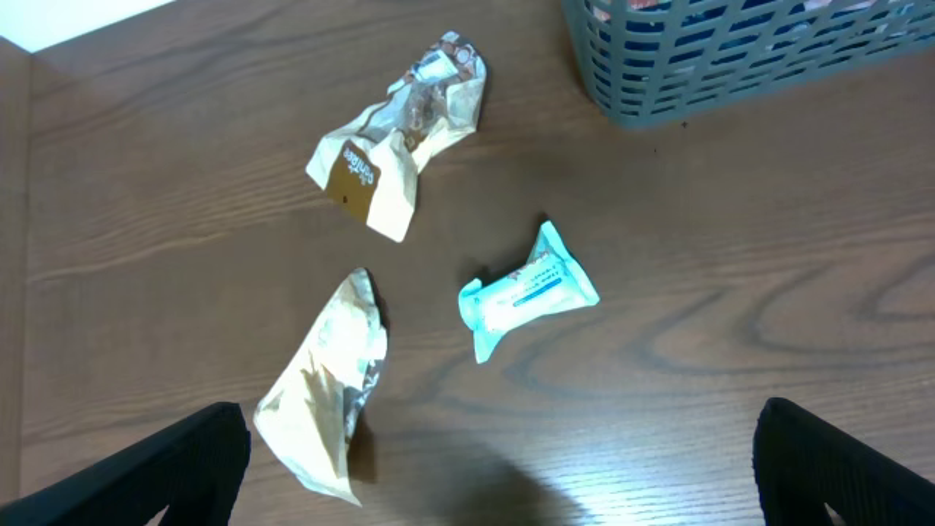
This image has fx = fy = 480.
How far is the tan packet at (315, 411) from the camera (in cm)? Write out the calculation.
Physical span ≈ 17.7 cm
Endpoints: (303, 483), (336, 290)
Span in pixels = sqrt((336 - 303)^2 + (483 - 290)^2) = 196 px
Distance from the camera = focal length * physical span / span in pixels = 480 * 17.7 / 196 = 43.3 cm
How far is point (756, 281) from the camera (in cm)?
42.0
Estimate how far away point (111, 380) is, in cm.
53.9
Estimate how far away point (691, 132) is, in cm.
45.7
